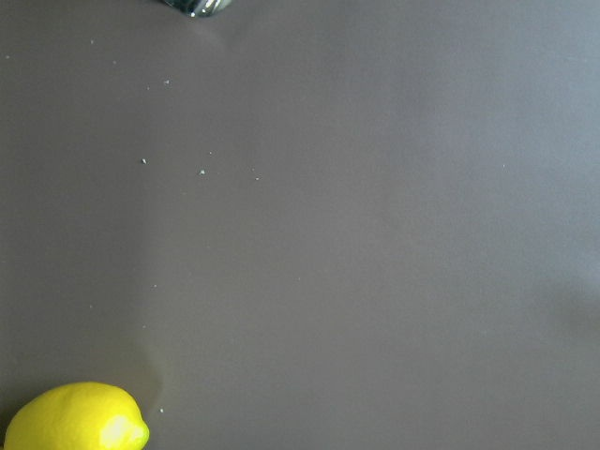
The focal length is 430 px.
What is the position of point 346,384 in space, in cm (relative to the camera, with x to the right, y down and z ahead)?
(3.5, 12.4, 33.4)

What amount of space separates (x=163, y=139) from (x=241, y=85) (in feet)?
0.212

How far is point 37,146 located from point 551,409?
439 millimetres

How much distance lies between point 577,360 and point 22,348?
1.392 feet

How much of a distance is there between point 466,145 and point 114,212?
0.840 ft

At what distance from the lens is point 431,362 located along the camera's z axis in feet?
1.112

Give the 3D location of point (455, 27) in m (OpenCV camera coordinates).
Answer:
(0.110, -0.140, 0.309)

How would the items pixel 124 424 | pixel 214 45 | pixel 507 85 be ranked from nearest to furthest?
pixel 124 424, pixel 214 45, pixel 507 85

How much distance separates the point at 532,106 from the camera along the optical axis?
12.67 inches

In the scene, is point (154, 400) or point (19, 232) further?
point (154, 400)

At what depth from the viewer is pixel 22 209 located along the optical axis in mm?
292

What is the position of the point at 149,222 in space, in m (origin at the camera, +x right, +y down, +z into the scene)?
(-0.106, -0.001, 0.302)

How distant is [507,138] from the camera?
0.323 meters

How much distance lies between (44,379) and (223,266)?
150 mm

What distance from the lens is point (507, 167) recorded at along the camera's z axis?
0.326m

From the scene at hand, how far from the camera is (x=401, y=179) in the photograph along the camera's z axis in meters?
0.318

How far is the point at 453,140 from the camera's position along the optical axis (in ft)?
1.045

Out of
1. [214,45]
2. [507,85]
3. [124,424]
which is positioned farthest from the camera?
[507,85]

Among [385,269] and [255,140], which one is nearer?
[255,140]

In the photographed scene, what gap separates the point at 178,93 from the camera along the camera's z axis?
294 millimetres

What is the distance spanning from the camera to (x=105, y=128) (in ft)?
0.956

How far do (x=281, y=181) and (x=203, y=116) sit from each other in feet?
0.227
